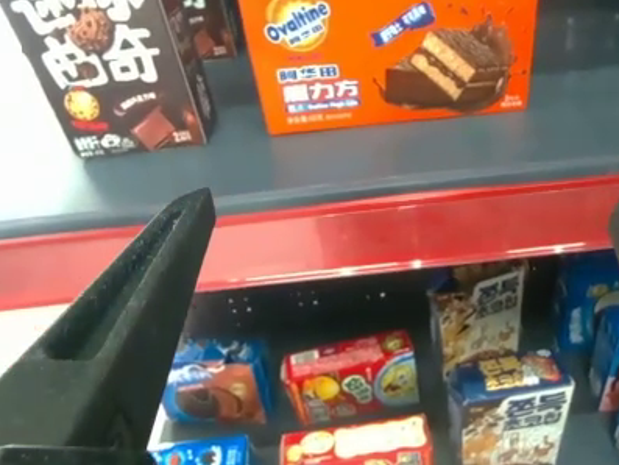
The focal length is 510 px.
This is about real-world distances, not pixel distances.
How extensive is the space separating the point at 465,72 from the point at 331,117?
0.092 metres

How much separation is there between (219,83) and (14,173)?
0.554 ft

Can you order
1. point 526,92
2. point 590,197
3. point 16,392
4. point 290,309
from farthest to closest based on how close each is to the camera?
1. point 290,309
2. point 526,92
3. point 590,197
4. point 16,392

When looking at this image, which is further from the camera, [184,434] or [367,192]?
[184,434]

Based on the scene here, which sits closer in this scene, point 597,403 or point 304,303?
point 597,403

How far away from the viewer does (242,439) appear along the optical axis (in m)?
0.554

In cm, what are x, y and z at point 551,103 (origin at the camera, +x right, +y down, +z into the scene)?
(16.7, -8.9, 33.6)

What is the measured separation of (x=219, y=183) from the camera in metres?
0.316

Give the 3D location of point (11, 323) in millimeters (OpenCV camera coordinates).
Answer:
(-174, 54, 325)

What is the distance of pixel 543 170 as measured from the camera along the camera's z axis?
0.907ft

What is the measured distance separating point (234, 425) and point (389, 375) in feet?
0.697

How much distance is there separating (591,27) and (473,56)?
8.67 inches

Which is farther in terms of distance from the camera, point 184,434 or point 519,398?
point 184,434

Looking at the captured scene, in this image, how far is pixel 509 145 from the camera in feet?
0.987

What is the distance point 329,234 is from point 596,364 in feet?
1.586

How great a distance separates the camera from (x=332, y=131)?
34.9cm

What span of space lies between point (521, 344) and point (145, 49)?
0.583 m

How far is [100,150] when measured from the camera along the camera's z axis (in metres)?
0.366

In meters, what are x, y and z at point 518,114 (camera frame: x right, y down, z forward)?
(0.141, -0.079, 0.330)

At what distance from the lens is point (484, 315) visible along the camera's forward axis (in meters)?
0.610

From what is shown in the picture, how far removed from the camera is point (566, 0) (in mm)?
486

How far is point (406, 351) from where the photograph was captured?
0.602 m

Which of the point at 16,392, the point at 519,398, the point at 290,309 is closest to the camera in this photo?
the point at 16,392
